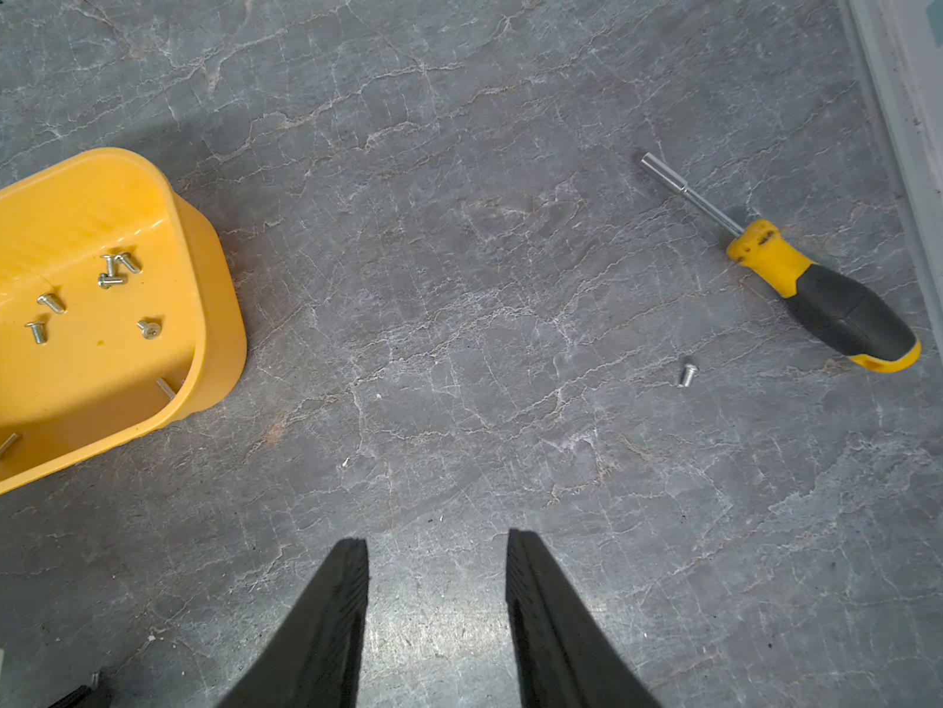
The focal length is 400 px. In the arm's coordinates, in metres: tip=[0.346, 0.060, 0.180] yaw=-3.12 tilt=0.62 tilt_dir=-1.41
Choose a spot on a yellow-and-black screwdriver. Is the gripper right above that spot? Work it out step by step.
Yellow-and-black screwdriver: pixel (840, 311)
Going straight down, the gripper lands at: (464, 466)
Error right in the picture ≈ 0.215 m
Error up in the picture ≈ 0.087 m
Picture right, in the arm's axes = (cos(yaw), sin(yaw)) = (cos(-3.12), sin(-3.12)) = (-1.000, -0.022)
Picture up, in the arm's axes = (-sin(yaw), cos(yaw)) = (0.022, -1.000)
Move = error right × picture right + error up × picture up = 0.215 × (-1.000, -0.022) + 0.087 × (0.022, -1.000) = (-0.213, -0.092) m
Target = tip + move = (0.346, 0.060) + (-0.213, -0.092) = (0.133, -0.032) m
Length of the move = √((-0.213)² + (-0.092)²) = 0.232 m
Lined up (within 0.02 m)? 0.232 ≥ 0.02, so no
